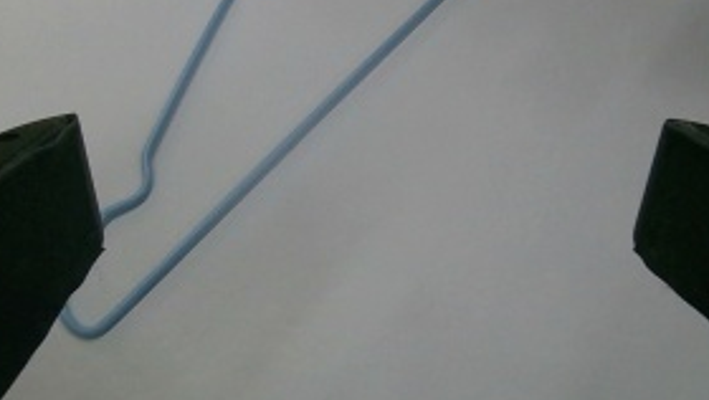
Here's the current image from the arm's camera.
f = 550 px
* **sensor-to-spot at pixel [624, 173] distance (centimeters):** 29.0
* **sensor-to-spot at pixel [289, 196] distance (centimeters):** 26.5
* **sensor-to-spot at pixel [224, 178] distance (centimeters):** 26.6
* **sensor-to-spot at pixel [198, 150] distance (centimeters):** 27.3
